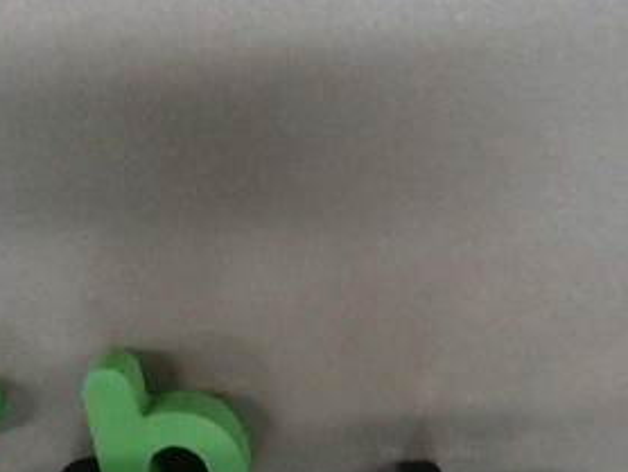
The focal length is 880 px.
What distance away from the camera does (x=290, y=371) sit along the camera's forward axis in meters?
0.147

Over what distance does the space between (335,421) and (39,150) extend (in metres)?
0.066

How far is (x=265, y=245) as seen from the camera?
0.141 metres

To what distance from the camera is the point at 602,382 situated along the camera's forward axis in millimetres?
147

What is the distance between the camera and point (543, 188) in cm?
13.7

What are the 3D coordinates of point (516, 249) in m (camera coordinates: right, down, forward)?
(0.032, 0.002, 0.140)

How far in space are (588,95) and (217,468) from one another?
0.083m

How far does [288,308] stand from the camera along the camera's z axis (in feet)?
0.472

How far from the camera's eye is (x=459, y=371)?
0.481 feet

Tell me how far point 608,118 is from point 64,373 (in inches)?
3.84

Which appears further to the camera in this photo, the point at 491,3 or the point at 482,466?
the point at 482,466

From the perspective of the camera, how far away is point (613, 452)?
5.92 inches

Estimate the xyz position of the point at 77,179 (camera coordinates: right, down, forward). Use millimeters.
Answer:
(-37, -9, 138)

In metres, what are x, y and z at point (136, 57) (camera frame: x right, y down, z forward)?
(-0.027, -0.027, 0.132)

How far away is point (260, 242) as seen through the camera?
0.461 feet

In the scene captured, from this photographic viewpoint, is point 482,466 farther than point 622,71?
Yes

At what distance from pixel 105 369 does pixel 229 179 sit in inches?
1.41

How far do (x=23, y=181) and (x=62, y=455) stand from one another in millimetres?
49

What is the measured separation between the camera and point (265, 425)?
150 mm
